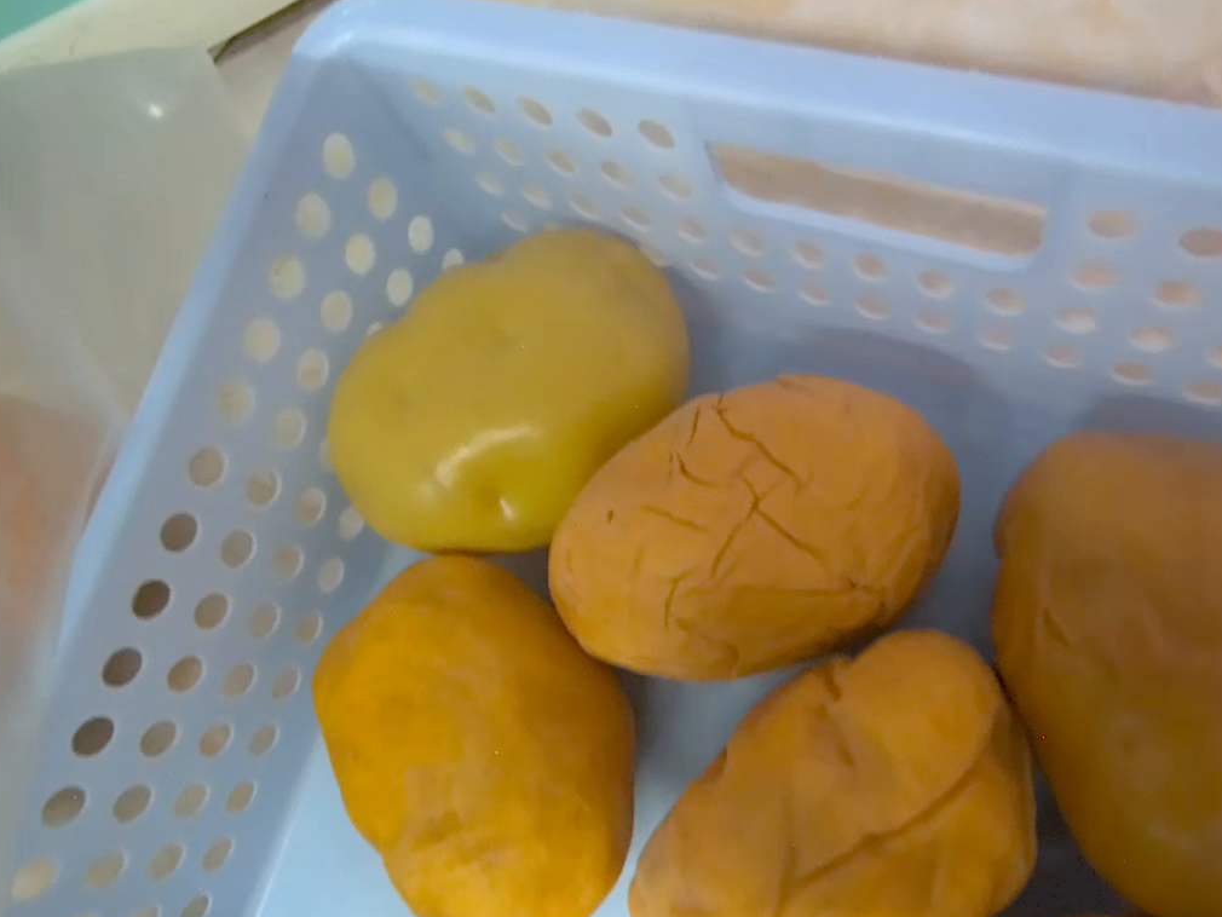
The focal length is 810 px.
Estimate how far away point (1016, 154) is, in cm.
13.7
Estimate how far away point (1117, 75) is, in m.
0.215
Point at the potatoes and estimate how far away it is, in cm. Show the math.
Pixel: (758, 530)
Opposite edges: (550, 582), (959, 477)
Size in the image = √((959 - 550)² + (582 - 477)²) = 422 px
Real size ≈ 8.9 cm
Depth = focal length · real size / size in the image = 810 · 8.9 / 422 = 17.1 cm
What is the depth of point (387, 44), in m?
0.175
